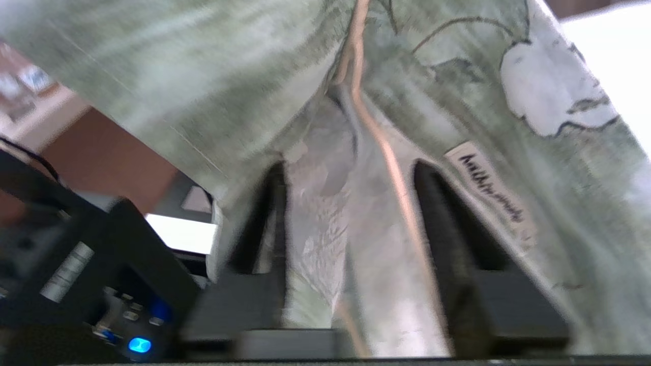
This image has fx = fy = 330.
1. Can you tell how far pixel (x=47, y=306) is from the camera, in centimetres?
23.0 centimetres
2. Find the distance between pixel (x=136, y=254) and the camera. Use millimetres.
308 millimetres
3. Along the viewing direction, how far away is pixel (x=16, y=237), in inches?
9.3 inches
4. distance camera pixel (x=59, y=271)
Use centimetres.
23.8 centimetres
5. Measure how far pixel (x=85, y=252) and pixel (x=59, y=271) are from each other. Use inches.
0.8 inches
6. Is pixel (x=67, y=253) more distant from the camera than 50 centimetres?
no
